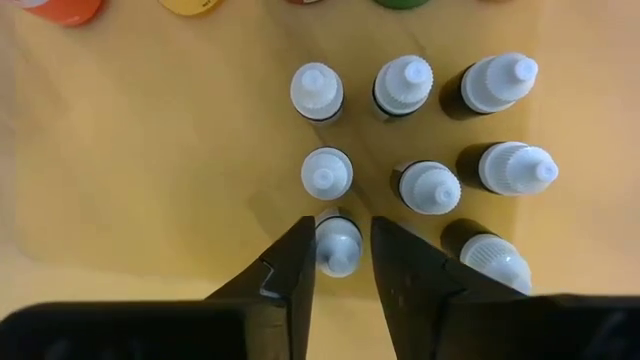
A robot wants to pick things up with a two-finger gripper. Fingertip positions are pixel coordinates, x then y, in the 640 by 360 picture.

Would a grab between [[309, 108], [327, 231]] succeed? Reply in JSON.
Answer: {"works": false, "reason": "blocked"}

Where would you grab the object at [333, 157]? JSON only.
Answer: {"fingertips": [[278, 175], [381, 161]]}

